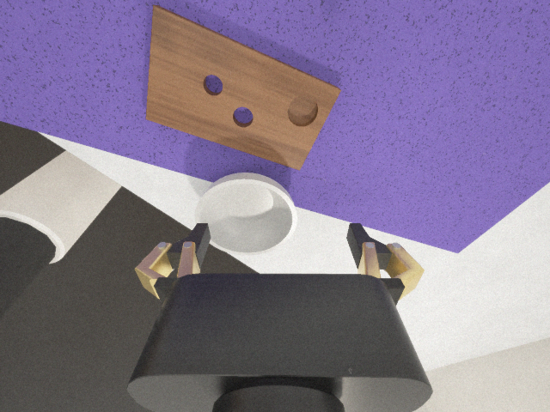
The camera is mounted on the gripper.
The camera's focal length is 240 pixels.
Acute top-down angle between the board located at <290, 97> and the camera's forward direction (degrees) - 65 degrees
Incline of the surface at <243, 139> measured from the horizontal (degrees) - 0 degrees
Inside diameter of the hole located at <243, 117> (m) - 0.017 m
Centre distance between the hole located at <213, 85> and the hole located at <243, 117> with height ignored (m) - 0.033 m
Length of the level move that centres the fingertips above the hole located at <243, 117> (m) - 0.053 m
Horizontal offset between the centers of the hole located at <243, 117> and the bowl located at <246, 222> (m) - 0.096 m
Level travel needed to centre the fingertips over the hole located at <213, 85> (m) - 0.086 m
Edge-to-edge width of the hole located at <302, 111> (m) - 0.026 m
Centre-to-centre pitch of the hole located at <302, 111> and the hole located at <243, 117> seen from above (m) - 0.052 m
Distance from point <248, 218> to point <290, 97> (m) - 0.143 m
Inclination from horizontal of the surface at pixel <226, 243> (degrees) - 81 degrees
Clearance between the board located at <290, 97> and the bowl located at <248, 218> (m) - 0.016 m
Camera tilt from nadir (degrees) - 38 degrees
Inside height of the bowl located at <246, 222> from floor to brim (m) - 0.033 m
